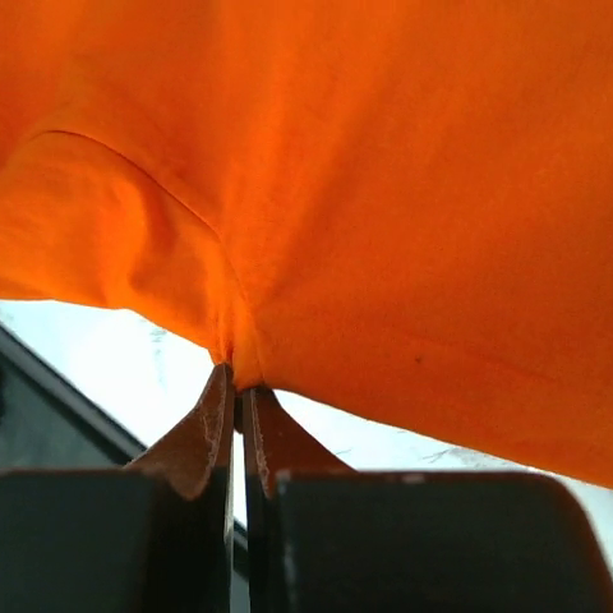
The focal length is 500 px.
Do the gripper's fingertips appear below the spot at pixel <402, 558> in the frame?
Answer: no
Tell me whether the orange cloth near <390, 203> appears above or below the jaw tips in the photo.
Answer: above
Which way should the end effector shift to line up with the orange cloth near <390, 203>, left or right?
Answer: right
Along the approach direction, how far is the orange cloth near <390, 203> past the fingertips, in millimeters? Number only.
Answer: 42
